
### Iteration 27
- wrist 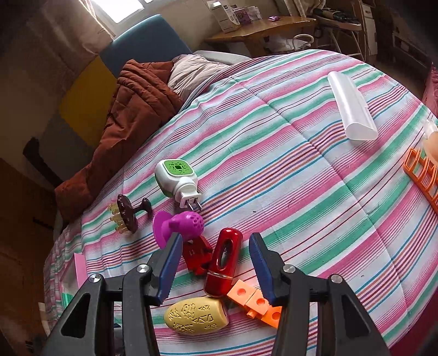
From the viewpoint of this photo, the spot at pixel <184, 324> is 0.128m away.
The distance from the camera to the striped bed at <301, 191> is 0.169m.
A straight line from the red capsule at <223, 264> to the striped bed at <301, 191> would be 0.113m long.

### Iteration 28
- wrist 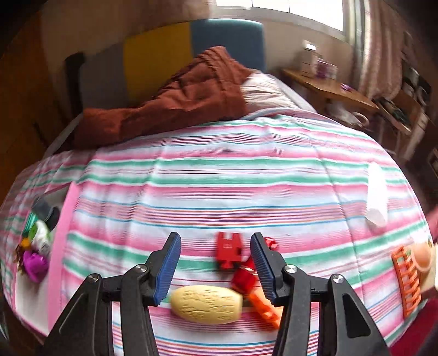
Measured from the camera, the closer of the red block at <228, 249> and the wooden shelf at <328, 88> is the red block.
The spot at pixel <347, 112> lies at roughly 0.639m from the camera.

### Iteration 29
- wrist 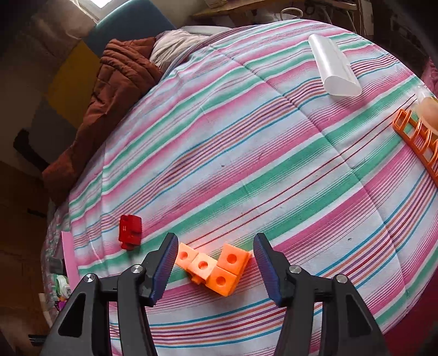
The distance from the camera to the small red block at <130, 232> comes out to 0.188m.
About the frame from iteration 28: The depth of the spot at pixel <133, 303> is 0.052m.
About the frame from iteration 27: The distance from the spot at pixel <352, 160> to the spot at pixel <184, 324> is 0.263m.
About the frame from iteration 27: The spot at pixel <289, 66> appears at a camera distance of 0.281m.
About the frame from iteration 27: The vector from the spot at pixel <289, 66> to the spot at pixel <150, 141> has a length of 0.375m.
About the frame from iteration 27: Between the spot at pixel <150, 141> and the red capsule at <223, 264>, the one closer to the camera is the red capsule at <223, 264>.
